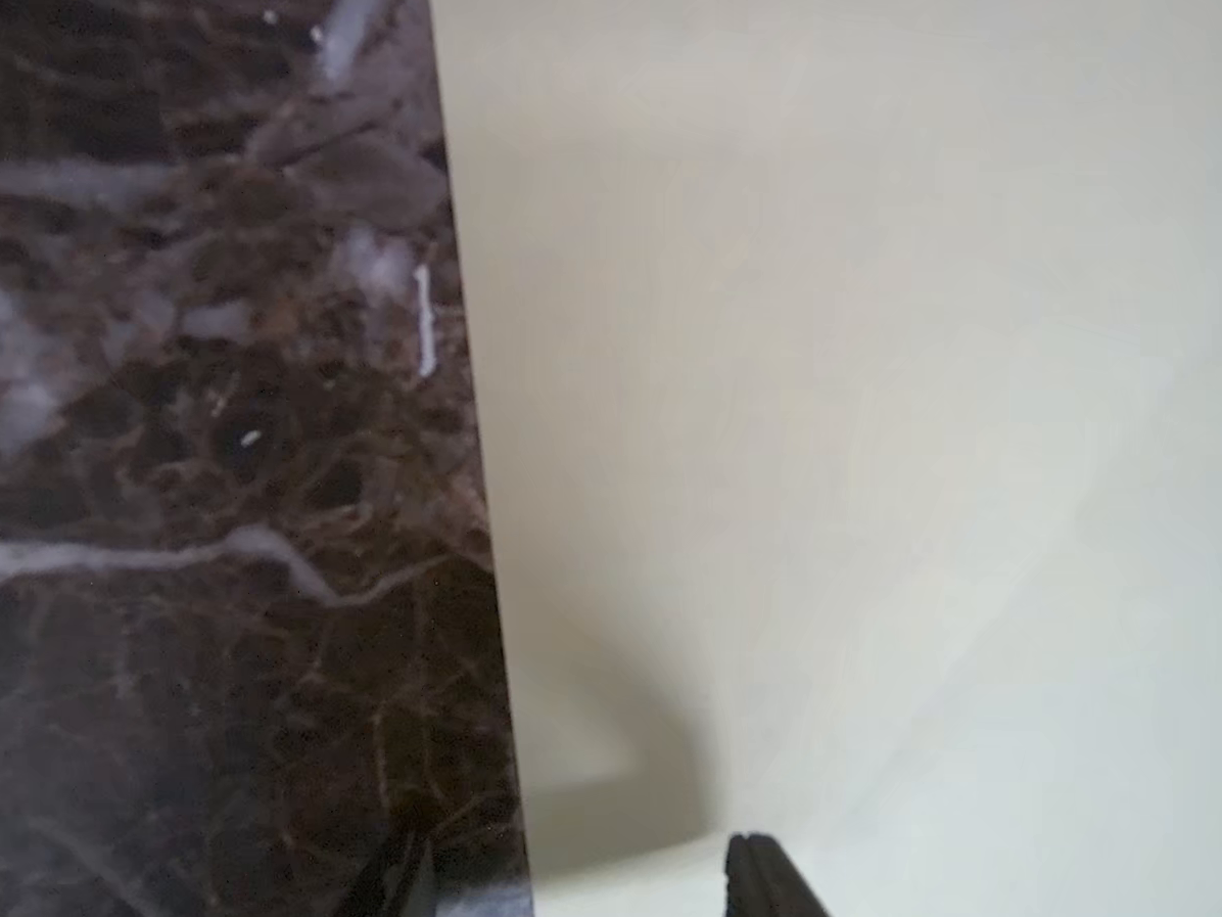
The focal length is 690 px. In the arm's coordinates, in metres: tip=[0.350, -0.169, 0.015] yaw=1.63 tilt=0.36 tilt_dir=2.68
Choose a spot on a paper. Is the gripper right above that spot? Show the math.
Paper: at (922, 162)
Going straight down, the gripper lands at: (571, 845)
Error right in the picture: about 0.047 m
Error up in the picture: about 0.089 m
Picture right, in the arm's axes = (cos(yaw), sin(yaw)) = (cos(1.63), sin(1.63)) = (-0.059, 0.998)
Picture up, in the arm's axes = (-sin(yaw), cos(yaw)) = (-0.998, -0.059)
Move = error right * picture right + error up * picture up = 0.047 * (-0.059, 0.998) + 0.089 * (-0.998, -0.059) = (-0.092, 0.042) m
Target = tip + move = (0.350, -0.169) + (-0.092, 0.042) = (0.258, -0.127) m
Length of the move = sqrt((-0.092)^2 + 0.042^2) = 0.101 m
Lined up (within 0.02 m)? 0.101 >= 0.02, so no
